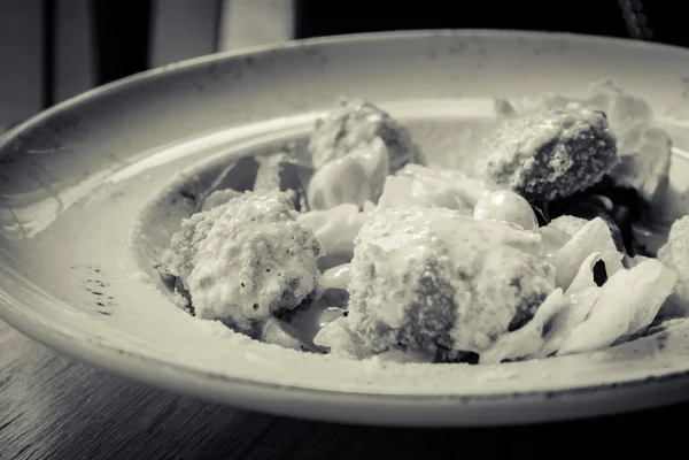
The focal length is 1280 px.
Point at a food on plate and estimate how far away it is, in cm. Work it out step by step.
Position in the image: (441, 281)
Endpoints: (349, 292), (551, 269)
Size in the image = sqrt((551 - 349)**2 + (292 - 269)**2) = 203 px
Physical size ~ 6.0 cm
Distance from the camera = focal length * physical size / size in the image = 1280 * 6.0 / 203 = 37.8 cm
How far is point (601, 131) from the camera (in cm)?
47.4
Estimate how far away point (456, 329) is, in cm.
37.2
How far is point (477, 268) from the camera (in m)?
0.379
